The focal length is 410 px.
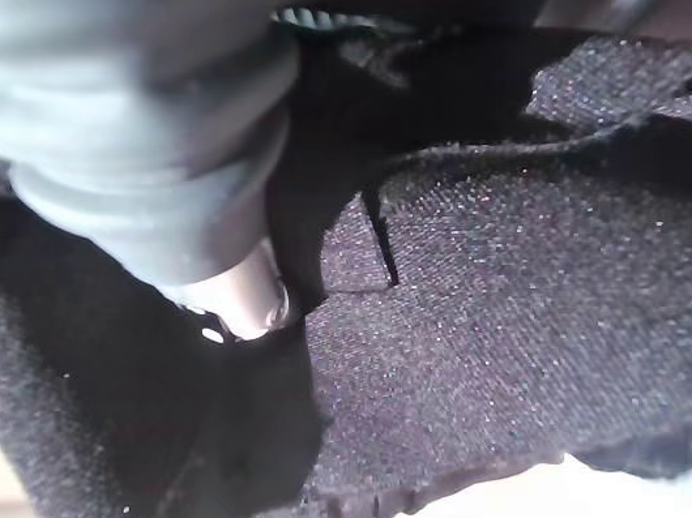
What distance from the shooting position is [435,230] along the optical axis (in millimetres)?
69

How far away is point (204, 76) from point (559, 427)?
7.4cm

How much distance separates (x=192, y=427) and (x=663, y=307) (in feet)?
0.290

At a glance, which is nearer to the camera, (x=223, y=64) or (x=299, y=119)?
(x=223, y=64)

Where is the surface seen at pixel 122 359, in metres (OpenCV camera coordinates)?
(-0.042, 0.019, 0.077)

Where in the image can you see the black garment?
[529,298]

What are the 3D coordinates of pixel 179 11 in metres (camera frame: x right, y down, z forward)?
(-0.016, -0.023, 0.039)

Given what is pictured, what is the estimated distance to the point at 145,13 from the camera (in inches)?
1.45

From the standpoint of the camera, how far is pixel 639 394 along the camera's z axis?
0.066 m

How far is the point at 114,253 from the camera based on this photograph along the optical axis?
0.061m

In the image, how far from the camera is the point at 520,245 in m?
0.067

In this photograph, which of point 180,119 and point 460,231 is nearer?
point 180,119

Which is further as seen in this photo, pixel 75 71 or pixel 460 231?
pixel 460 231

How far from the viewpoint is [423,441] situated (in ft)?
0.270

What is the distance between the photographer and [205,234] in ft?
0.197

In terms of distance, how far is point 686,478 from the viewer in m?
0.141

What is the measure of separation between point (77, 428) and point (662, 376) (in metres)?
0.094

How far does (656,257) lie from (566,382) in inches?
0.94
